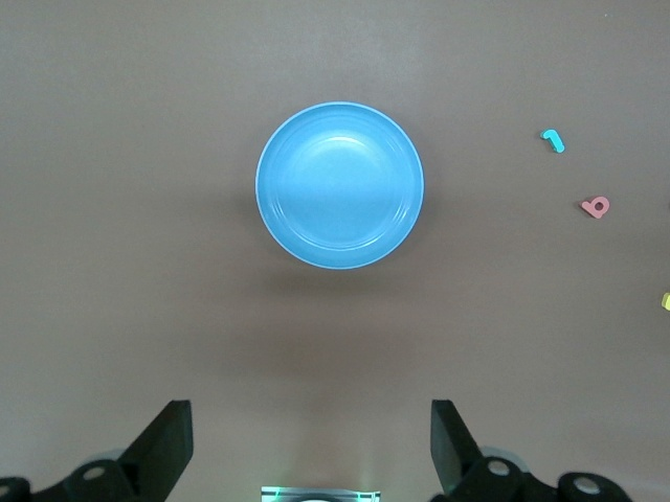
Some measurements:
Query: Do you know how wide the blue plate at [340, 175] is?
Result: Somewhere near 7.8 inches.
